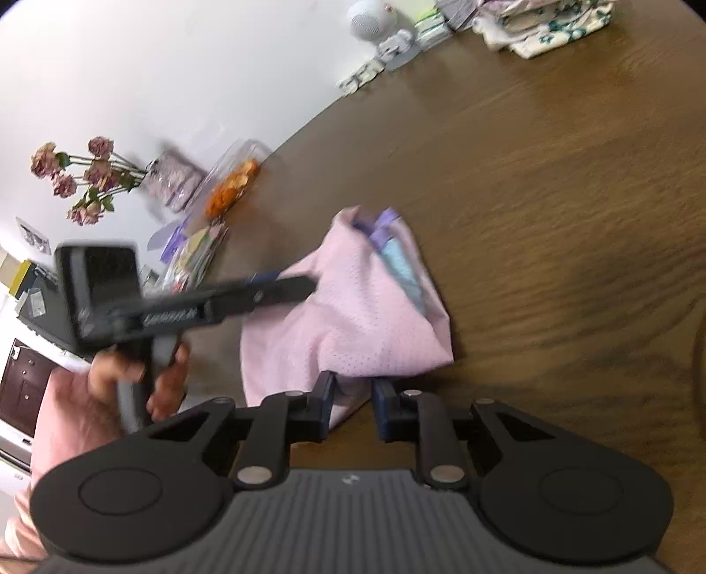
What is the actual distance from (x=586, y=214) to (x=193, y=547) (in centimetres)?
18.2

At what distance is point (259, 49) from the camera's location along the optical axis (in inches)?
19.55

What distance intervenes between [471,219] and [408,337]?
0.087 meters

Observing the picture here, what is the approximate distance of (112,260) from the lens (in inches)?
8.17

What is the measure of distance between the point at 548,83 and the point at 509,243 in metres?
0.160

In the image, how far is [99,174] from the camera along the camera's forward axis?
607 mm

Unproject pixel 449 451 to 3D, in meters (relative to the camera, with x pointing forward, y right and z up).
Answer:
(0.064, 0.021, -0.033)

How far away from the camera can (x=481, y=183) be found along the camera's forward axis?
7.43 inches

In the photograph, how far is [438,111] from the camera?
272mm

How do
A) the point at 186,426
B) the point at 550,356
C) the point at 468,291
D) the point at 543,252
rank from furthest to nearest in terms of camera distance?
1. the point at 468,291
2. the point at 543,252
3. the point at 550,356
4. the point at 186,426

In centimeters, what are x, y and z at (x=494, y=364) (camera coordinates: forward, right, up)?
(13.1, 6.1, -2.8)

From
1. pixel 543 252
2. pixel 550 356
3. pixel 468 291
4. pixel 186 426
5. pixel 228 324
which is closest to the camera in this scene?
pixel 186 426

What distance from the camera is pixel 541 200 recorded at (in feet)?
0.490

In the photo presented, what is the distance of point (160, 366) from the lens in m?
0.214

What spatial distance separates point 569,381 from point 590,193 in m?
0.096

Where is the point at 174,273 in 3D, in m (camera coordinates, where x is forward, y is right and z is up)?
(0.622, -0.380, 0.056)

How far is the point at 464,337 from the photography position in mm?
149

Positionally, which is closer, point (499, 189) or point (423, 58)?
point (499, 189)

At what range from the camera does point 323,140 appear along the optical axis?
0.471 meters

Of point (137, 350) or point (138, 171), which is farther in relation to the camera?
point (138, 171)

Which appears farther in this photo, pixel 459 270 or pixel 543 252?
pixel 459 270

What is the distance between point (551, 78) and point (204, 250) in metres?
0.624

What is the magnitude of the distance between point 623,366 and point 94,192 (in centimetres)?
112.8
